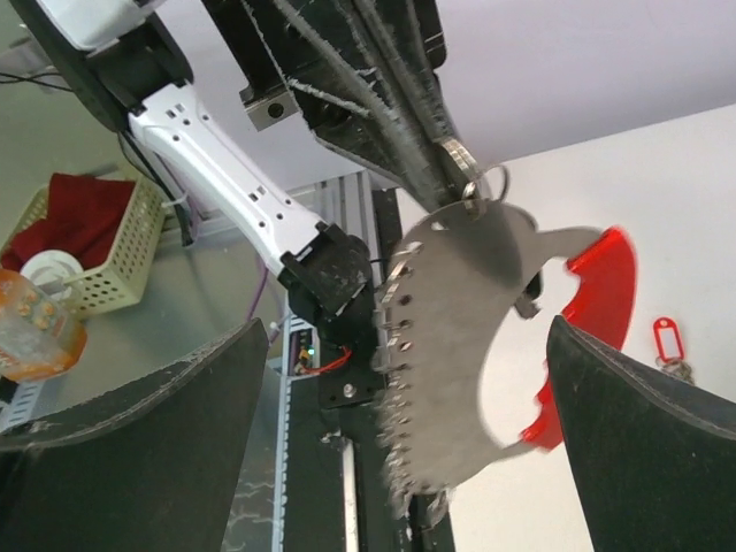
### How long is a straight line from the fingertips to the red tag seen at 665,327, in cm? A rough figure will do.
43

